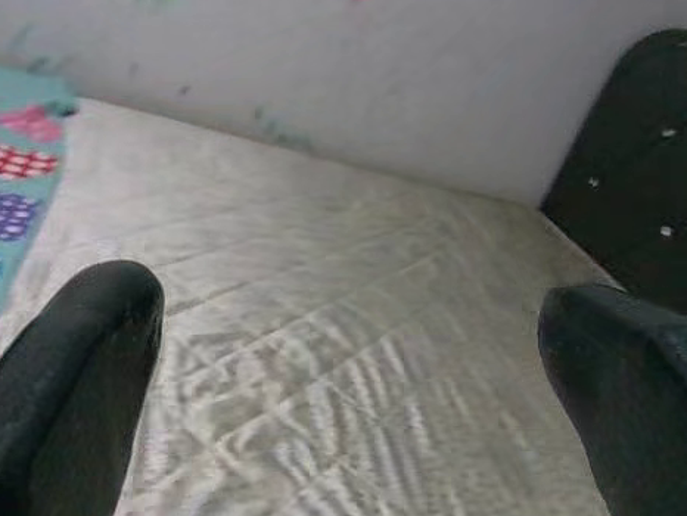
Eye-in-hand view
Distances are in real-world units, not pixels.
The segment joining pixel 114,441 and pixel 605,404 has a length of 6.7 cm.
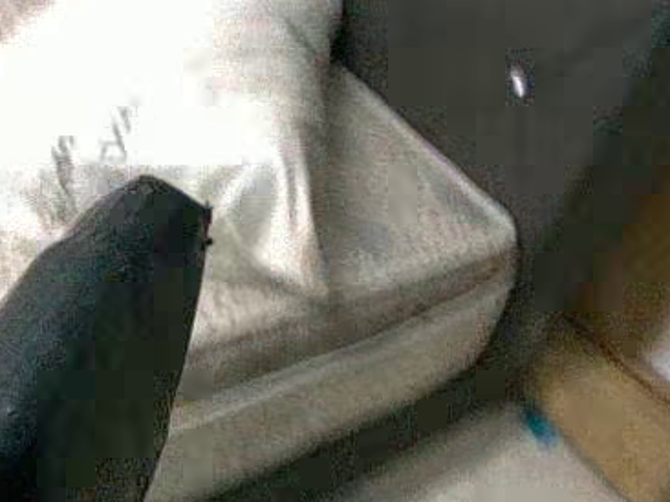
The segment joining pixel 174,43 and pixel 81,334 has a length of 67.9 cm.
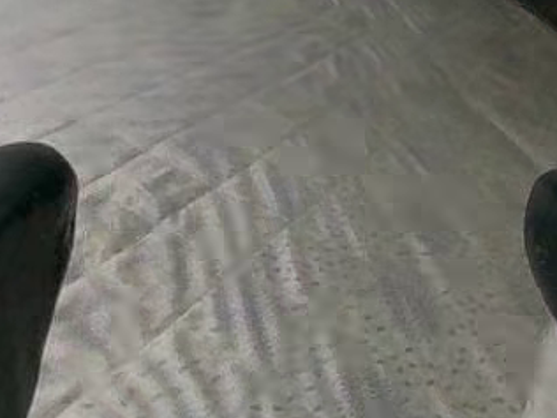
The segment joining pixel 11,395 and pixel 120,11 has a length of 106.2 cm.
